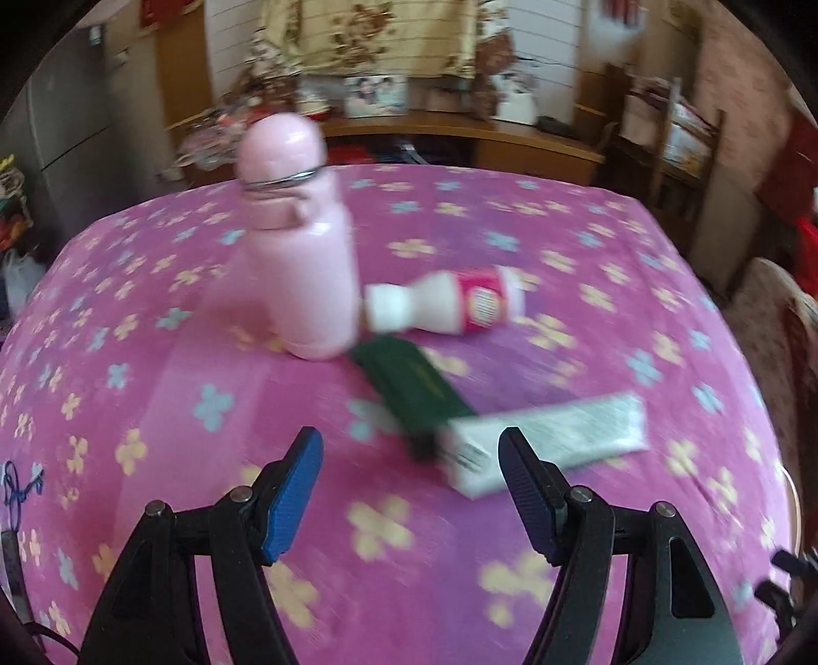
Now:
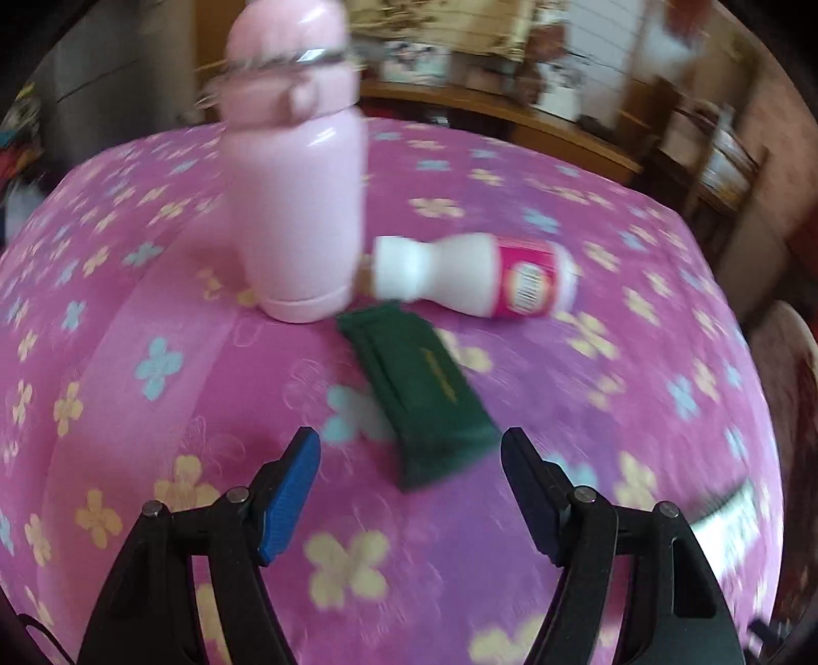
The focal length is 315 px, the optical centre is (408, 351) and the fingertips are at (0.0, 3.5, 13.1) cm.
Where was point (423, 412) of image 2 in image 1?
[420, 409]
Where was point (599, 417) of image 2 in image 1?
[561, 394]
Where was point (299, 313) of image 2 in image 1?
[319, 350]
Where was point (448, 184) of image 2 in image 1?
[419, 223]
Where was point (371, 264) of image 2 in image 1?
[367, 306]
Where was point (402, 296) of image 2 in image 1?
[393, 328]
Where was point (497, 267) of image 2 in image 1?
[459, 296]
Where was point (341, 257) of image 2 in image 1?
[344, 307]
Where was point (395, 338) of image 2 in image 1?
[393, 360]
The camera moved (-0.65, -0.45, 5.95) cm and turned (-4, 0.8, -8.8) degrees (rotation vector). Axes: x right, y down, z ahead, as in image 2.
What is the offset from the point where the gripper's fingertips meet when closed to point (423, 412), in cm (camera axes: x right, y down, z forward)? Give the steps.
Match in image 1: (420, 409)
Lens distortion: small
Corrected for the turn = (420, 409) rotated by (4, -0.8, 8.8) degrees = (408, 387)
Shift in y = 387 - 412 = -25 px
Pixels from centre = 387 - 351 = 36 px
Depth = (focal length * move down - pixels from centre * move ahead) / shift = (315 * (-0.45) - 36 * 5.95) / (-25) = (-141.75 - 214.2) / (-25) = -355.95 / (-25) = 14.2 cm
Right of the camera = (x - centre x) * depth / focal length = (423 - 408) * 14.2 / 315 = 0.7 cm
Down from the camera = (y - centre y) * depth / focal length = (412 - 351) * 14.2 / 315 = 2.7 cm
From the fingertips = (right, down, depth) - fingertips = (0.7, 2.7, 14.2) - (0.0, 3.5, 13.1) = (0.7, -0.8, 1.1) cm
Would the fingertips close on that exact spot? maybe
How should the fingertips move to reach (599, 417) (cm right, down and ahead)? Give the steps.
Match in image 1: (561, 394)
Lens distortion: too large to triangulate
Depth: about 15.8 cm
Right of the camera: about 11.3 cm
Down from the camera: about 3.8 cm
From the fingertips = (right, down, depth) - fingertips = (11.3, 3.8, 15.8) - (0.0, 3.5, 13.1) = (11.3, 0.3, 2.7) cm
Would the fingertips close on that exact spot? no
